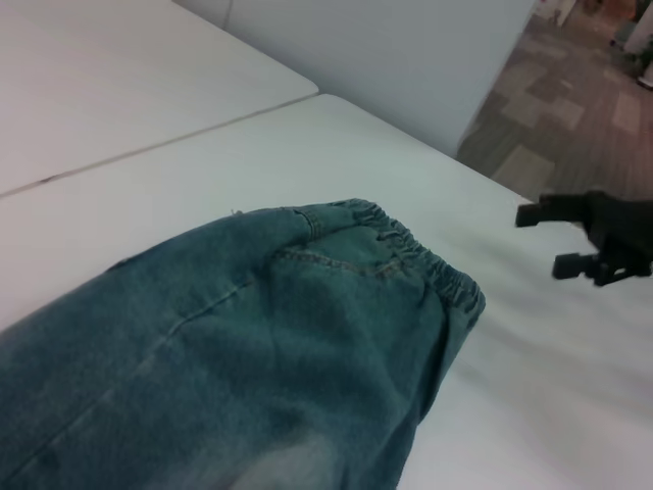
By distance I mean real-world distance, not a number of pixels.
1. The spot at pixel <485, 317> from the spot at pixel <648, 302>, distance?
approximately 24.4 cm
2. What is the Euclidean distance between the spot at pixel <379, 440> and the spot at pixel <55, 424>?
approximately 16.3 cm
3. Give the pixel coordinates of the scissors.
I can't see the scissors here.
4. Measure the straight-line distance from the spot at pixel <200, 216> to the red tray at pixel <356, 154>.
I can't find the red tray in this picture.
